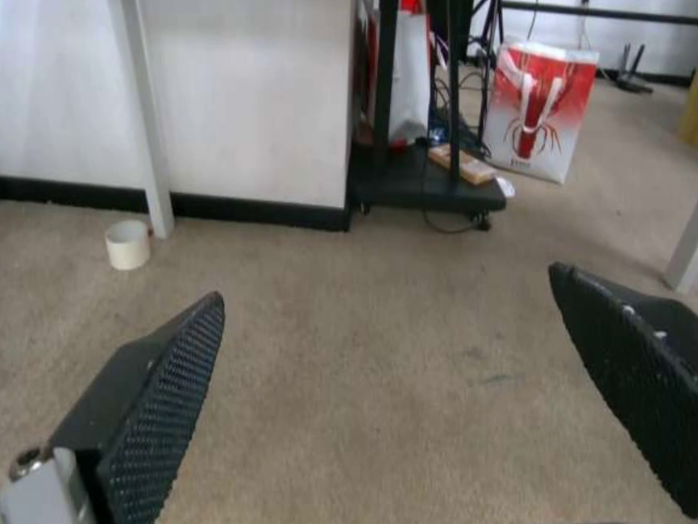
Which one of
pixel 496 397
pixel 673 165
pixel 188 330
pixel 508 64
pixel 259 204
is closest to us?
pixel 188 330

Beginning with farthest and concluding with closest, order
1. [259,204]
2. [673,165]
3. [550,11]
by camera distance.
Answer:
[550,11] → [673,165] → [259,204]

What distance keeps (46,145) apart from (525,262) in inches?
46.55

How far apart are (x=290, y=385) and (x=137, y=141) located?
52.9cm

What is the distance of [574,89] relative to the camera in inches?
47.26

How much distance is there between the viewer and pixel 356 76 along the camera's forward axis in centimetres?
100.2

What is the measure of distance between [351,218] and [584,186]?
2.796ft

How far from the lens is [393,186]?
3.348ft

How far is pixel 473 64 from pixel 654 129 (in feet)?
3.912

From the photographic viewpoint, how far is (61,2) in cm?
81.8

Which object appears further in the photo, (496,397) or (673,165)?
(673,165)

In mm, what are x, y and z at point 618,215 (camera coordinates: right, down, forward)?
(819, -105, 1175)

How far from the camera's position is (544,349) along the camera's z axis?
2.414 feet

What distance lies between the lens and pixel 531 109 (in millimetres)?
1247

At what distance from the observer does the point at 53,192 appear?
992mm

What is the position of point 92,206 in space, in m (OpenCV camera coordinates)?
(-0.656, -0.106, 1.003)

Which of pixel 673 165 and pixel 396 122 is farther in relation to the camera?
pixel 673 165

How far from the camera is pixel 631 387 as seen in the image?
0.088m

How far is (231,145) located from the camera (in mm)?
922

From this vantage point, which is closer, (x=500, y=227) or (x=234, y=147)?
(x=234, y=147)

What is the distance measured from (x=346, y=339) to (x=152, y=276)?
16.80 inches

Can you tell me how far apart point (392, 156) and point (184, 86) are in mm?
570

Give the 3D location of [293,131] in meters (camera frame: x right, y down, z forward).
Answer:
(-0.125, -0.223, 0.900)
